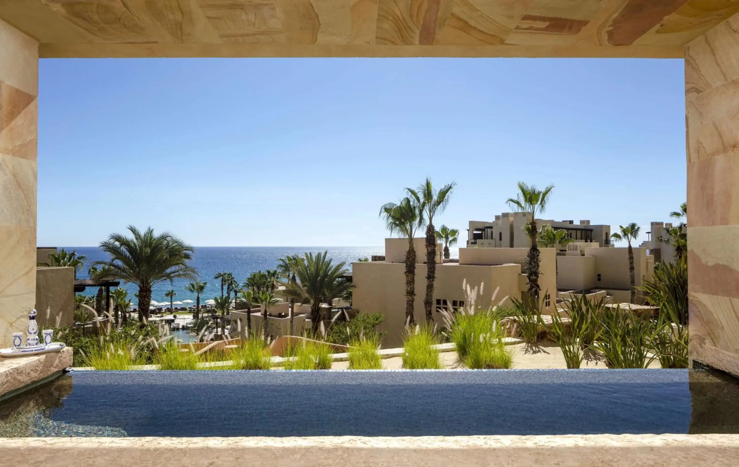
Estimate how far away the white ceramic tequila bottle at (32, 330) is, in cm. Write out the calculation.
Edges: (33, 309), (32, 346)
Physical size ≈ 30.2 cm
Size in pixels = sqrt((33 - 32)^2 + (346 - 309)^2) = 37 px
Focal length ≈ 430 px
Distance from the camera = focal length * physical size / size in pixels = 430 * 30.2 / 37 = 351.0 cm
